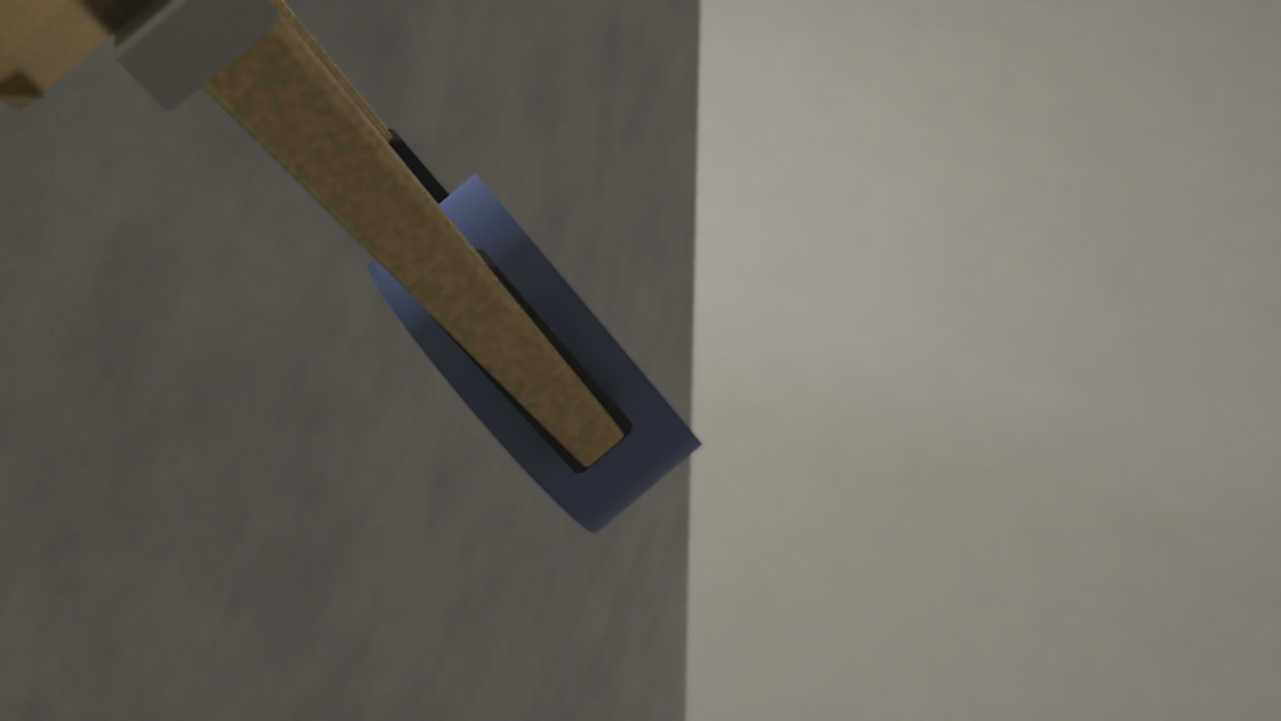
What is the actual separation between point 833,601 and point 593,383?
4.123ft

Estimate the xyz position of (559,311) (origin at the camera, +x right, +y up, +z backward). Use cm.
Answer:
(-1.0, 0.6, -17.9)

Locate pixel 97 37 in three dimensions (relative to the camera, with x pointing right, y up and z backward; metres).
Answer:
(-0.042, 0.025, -0.113)

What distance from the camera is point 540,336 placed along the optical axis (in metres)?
0.162

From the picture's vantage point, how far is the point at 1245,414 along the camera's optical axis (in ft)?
5.186

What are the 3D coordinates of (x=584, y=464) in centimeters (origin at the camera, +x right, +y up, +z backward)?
(-0.7, -1.2, -17.4)

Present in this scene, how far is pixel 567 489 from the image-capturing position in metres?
0.185

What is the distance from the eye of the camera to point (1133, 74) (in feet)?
6.918

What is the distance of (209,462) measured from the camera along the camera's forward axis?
0.431 meters

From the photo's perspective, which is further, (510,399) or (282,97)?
(510,399)

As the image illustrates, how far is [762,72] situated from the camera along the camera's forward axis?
6.957 feet

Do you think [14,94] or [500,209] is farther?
[500,209]

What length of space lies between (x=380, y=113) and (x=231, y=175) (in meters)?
0.079

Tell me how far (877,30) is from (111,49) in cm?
197.0

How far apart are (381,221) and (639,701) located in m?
0.893

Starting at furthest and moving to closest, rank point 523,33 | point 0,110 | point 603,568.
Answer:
1. point 603,568
2. point 523,33
3. point 0,110

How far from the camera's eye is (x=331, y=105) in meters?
0.139

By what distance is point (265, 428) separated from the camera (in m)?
0.456

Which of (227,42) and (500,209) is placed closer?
(227,42)

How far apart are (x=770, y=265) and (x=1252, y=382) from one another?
560 millimetres

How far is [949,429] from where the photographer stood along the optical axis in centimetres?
156.6

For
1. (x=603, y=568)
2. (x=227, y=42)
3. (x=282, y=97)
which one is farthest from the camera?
(x=603, y=568)

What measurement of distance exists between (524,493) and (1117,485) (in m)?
0.981
